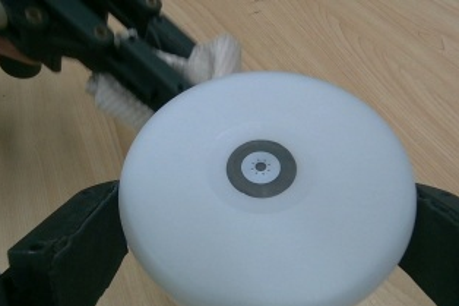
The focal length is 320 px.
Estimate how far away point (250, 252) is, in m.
0.06
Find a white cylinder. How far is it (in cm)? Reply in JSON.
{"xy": [268, 189], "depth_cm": 7.2}
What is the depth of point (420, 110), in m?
0.25
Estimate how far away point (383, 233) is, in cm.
6.4
